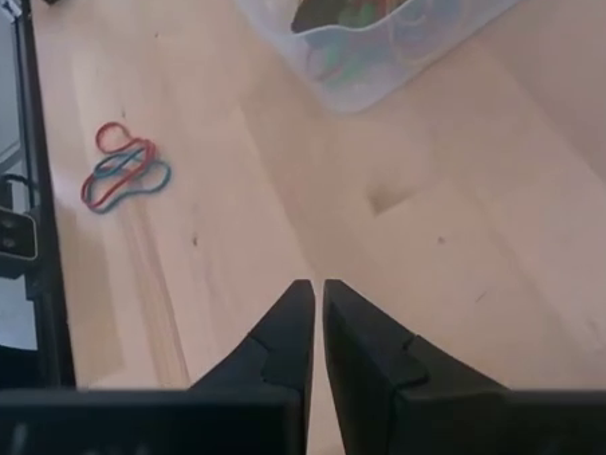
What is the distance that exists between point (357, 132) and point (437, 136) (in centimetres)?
4.6

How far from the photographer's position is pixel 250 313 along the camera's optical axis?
249mm

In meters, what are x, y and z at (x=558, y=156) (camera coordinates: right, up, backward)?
(0.119, 0.033, -0.209)

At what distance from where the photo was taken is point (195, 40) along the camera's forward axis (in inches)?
13.57

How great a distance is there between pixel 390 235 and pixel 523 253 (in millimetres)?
62

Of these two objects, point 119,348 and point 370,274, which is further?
point 119,348

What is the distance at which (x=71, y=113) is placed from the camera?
1.267 ft

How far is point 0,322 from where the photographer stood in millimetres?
1570

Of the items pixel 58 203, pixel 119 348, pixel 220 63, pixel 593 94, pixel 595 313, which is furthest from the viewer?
pixel 58 203

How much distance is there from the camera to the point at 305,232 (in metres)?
0.25

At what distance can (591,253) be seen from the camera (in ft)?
0.63

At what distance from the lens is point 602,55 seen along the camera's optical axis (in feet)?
0.71

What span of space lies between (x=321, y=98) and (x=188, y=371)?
0.18 m

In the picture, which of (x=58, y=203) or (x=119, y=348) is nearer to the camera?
(x=119, y=348)

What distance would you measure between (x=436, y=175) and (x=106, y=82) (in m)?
0.30

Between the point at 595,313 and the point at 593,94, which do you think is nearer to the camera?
the point at 595,313

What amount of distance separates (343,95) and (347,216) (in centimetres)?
7.8

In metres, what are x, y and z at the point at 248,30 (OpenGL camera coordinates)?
(-0.041, 0.147, -0.323)

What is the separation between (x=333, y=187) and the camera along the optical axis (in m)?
0.25

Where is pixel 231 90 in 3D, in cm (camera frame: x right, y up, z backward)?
(-5.2, 9.8, -31.0)

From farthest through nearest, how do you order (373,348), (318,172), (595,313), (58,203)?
(58,203) → (318,172) → (595,313) → (373,348)

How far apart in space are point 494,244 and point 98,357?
253mm

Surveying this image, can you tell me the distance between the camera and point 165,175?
31.1cm
